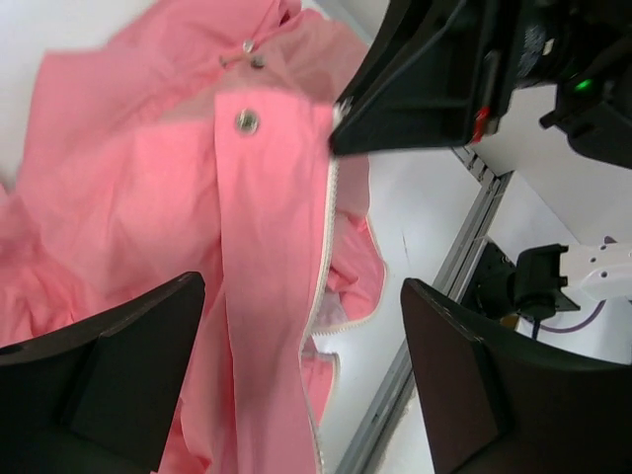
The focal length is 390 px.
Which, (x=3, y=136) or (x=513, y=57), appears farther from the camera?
(x=3, y=136)

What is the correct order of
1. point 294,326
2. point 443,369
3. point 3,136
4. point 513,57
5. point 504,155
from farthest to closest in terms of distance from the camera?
1. point 504,155
2. point 3,136
3. point 513,57
4. point 294,326
5. point 443,369

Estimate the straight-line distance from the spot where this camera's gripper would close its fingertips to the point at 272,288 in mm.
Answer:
34

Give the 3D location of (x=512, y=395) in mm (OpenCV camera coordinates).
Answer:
(33, 26, 65)

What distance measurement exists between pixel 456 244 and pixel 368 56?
1.554 ft

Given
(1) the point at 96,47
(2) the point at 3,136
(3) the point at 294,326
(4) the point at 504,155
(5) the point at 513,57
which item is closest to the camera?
(3) the point at 294,326

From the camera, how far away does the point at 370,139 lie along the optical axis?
0.203 meters

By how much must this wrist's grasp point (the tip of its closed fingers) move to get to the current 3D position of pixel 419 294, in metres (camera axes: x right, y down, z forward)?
(0.039, 0.001, -0.026)

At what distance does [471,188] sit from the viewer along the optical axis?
68.7cm

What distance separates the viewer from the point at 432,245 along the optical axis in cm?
59.8

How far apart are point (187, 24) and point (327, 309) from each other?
1.157ft

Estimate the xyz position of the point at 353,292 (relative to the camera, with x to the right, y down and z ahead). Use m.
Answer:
(0.036, 0.051, 0.382)

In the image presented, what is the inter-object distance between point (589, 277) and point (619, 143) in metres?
0.237

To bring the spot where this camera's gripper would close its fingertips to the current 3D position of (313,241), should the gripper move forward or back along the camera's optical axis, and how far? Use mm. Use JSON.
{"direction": "forward", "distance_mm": 39}

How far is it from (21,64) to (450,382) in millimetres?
491

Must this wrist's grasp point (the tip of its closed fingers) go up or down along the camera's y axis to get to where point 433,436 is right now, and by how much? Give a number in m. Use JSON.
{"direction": "down", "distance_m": 0.039}

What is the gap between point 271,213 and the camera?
0.594 feet

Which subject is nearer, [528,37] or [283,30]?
[528,37]

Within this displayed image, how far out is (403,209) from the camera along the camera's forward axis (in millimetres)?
591

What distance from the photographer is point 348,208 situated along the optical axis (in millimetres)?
429

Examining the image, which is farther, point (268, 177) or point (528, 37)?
point (528, 37)

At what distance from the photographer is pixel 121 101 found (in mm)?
368

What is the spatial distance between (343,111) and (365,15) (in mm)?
601

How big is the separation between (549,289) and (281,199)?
0.431 m

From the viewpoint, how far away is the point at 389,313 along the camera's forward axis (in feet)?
1.713

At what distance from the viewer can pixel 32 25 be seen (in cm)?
40.4

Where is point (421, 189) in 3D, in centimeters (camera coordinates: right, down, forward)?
(16.9, -8.3, 62.3)
